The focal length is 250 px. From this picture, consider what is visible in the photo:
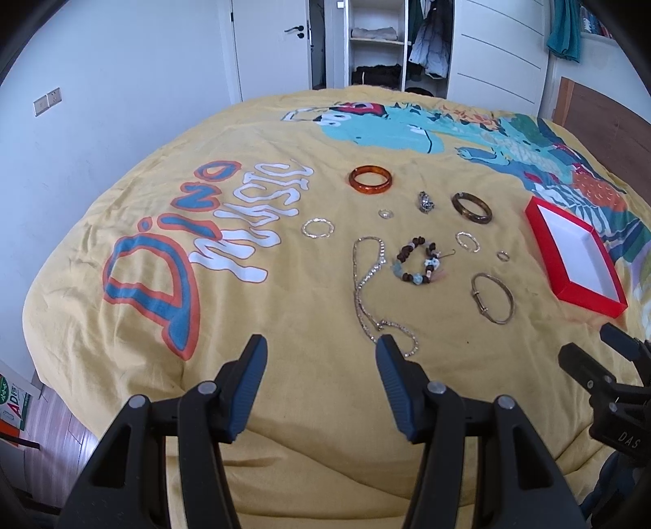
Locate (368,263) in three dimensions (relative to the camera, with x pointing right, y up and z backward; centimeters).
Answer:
(5.1, 1.2, -27.2)

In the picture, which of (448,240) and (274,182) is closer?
(448,240)

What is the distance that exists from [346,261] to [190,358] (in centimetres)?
18.9

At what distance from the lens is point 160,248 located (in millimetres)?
286

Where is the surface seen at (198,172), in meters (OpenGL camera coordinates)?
(-0.254, 0.209, -0.437)

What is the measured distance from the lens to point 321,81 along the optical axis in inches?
62.27

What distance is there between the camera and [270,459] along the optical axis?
5.32 inches

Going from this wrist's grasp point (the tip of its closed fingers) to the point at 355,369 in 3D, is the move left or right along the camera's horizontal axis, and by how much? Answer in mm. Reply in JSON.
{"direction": "right", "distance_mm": 28}

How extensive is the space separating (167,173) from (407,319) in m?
0.570

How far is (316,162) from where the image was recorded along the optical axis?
43.7cm

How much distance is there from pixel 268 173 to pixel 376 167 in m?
0.192

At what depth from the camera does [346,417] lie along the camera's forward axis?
0.552ft

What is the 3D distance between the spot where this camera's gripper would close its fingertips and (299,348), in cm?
8.2

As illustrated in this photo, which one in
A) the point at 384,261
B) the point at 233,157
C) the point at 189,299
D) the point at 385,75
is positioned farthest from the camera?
the point at 385,75

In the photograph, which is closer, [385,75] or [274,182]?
[274,182]

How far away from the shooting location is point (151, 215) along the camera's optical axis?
34.7cm

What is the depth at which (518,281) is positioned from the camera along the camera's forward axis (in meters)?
0.253

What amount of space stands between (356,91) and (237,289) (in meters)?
1.122

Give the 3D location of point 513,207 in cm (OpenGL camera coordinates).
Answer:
(35.5, 12.4, -35.1)

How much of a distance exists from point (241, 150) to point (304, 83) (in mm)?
1527

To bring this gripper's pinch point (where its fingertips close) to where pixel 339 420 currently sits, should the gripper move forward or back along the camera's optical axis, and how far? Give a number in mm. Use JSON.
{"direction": "forward", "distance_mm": 37}

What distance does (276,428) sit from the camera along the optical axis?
164 millimetres

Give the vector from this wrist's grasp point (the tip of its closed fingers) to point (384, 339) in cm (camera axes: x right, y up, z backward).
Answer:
(2.8, 0.5, 2.3)

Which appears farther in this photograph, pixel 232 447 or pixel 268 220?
pixel 268 220

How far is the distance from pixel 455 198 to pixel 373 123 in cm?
39.9

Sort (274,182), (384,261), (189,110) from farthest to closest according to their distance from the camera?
1. (189,110)
2. (274,182)
3. (384,261)

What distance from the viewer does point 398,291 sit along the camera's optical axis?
0.810 ft
